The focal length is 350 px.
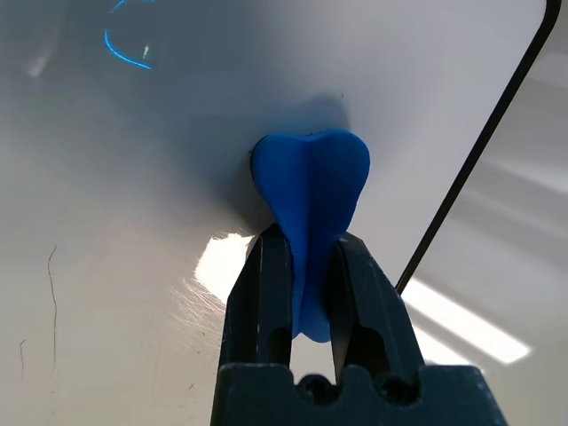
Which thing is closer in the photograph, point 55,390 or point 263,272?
point 263,272

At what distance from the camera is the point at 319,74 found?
11.5cm

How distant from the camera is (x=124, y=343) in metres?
0.139

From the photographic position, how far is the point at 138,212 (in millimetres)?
116

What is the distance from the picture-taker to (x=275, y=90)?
0.112m

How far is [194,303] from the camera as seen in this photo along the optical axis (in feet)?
0.462

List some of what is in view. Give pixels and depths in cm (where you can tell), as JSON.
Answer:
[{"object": "blue eraser", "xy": [311, 186], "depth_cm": 10.7}, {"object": "faint blue stroke", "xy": [123, 58]}, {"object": "board", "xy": [134, 177], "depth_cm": 11.0}]

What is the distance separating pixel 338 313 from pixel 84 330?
97mm

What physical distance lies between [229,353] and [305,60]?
89 mm

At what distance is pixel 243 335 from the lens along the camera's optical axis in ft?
0.254

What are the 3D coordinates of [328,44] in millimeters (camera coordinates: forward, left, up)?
(111, -16, 53)

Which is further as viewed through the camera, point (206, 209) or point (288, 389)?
point (206, 209)

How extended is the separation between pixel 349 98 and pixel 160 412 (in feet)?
0.531

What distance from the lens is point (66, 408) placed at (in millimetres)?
144

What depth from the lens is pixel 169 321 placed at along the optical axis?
141 mm

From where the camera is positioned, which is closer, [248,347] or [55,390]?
[248,347]

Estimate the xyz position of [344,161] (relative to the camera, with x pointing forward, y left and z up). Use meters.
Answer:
(0.104, -0.019, 0.015)

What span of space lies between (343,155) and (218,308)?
84 millimetres
